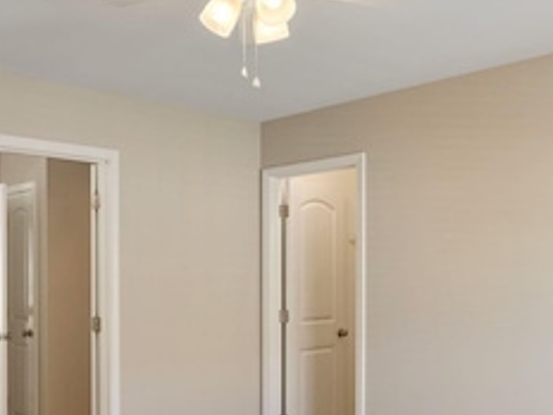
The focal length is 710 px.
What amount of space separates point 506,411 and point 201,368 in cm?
180

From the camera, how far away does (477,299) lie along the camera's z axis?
154 inches

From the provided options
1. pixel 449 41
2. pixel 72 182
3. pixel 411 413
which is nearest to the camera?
pixel 449 41

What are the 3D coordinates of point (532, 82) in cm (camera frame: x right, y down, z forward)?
(121, -58, 382)

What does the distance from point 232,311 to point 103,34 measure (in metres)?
2.20

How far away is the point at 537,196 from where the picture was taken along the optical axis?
12.3ft

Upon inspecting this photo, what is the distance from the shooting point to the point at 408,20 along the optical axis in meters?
3.18

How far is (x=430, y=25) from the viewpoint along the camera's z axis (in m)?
3.25

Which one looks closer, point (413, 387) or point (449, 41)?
point (449, 41)

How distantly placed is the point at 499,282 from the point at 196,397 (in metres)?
1.92

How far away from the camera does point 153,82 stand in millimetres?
3946

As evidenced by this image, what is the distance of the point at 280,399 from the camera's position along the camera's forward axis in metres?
4.89

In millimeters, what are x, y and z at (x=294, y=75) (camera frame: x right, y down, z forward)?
(65, -667, 3899)

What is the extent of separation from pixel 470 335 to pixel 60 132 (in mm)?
2452

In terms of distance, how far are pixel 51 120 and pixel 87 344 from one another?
204 centimetres

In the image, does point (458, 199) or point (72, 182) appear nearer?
point (458, 199)

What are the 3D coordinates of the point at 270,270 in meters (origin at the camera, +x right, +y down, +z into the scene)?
(-0.06, 0.45, 4.90)

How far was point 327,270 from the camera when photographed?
532 centimetres

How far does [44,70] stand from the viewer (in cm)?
361

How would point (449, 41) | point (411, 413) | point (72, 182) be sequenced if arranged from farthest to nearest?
point (72, 182) → point (411, 413) → point (449, 41)

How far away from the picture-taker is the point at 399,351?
4185 mm

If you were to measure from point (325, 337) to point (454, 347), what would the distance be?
1.43 m

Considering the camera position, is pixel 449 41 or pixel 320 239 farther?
pixel 320 239
